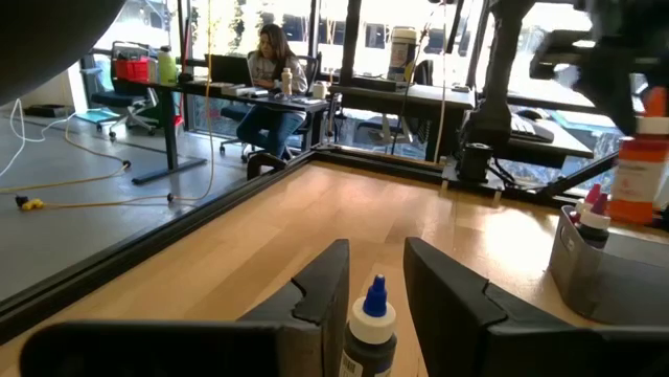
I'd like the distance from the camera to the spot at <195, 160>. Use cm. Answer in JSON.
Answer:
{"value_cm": 301.0}
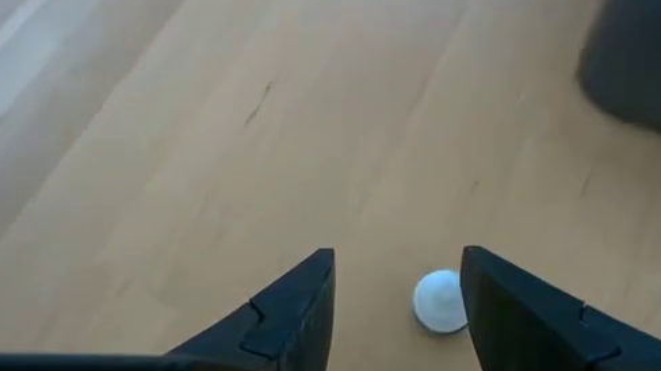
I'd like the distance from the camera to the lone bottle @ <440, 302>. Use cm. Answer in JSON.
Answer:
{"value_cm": 15.7}
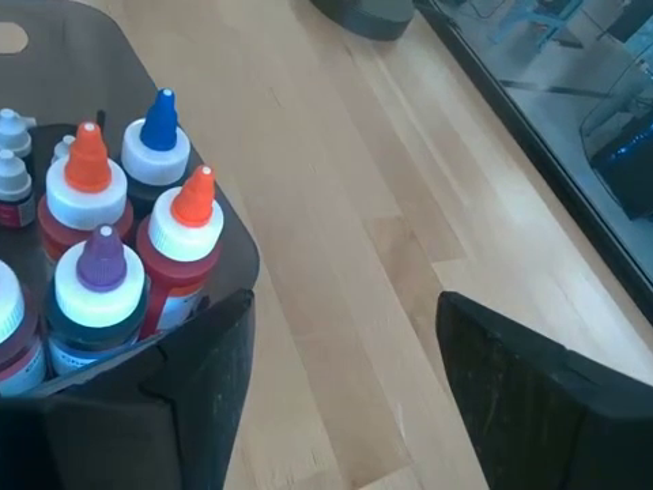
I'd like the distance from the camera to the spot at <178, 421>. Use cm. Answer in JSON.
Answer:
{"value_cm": 6.0}
